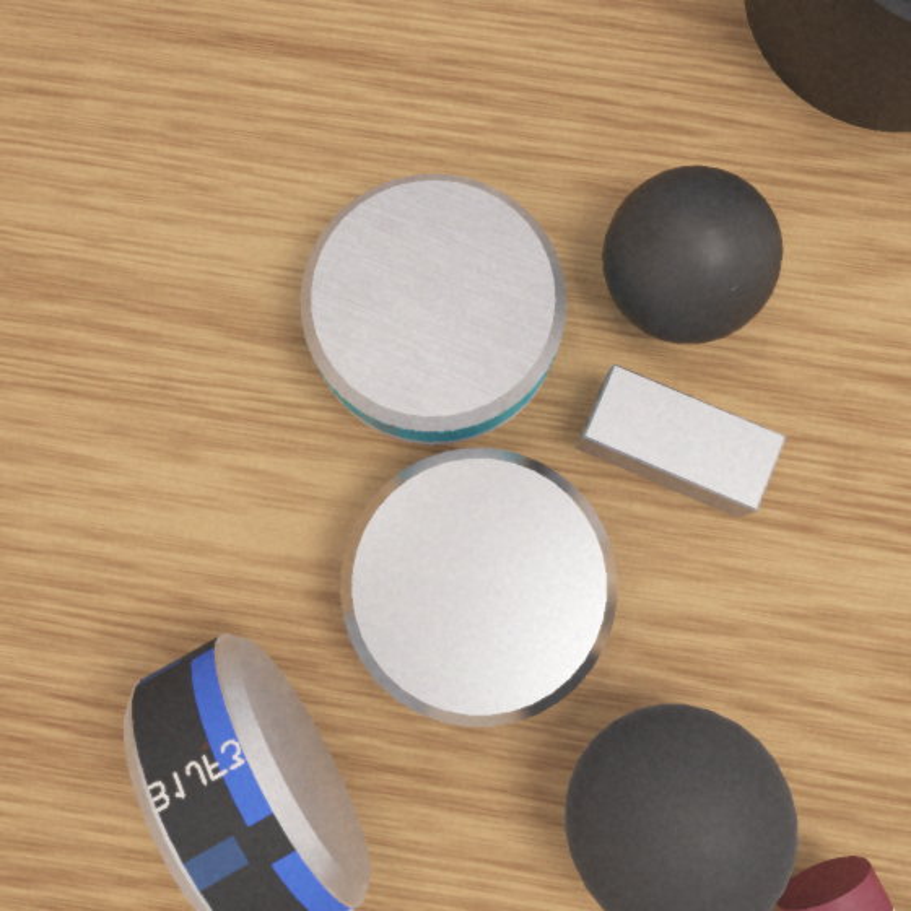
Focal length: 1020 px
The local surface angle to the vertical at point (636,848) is 57 degrees.
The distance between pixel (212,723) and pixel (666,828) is 122 mm.
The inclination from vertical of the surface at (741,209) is 67 degrees.
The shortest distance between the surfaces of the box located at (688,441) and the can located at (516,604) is 15 mm.
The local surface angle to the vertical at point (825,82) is 10 degrees.
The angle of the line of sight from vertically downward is 8 degrees.
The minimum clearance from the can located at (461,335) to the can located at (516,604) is 6 mm.
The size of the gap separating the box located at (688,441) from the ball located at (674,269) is 13 mm.
